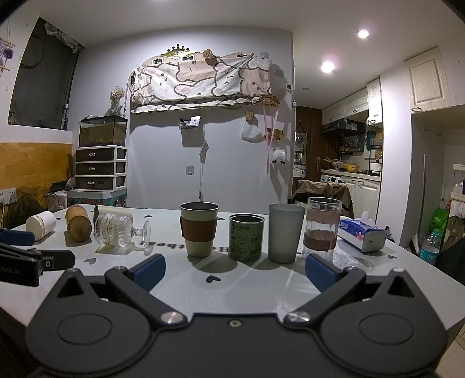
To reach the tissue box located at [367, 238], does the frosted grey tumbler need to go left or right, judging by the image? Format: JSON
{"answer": "right"}
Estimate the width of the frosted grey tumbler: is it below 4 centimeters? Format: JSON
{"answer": false}
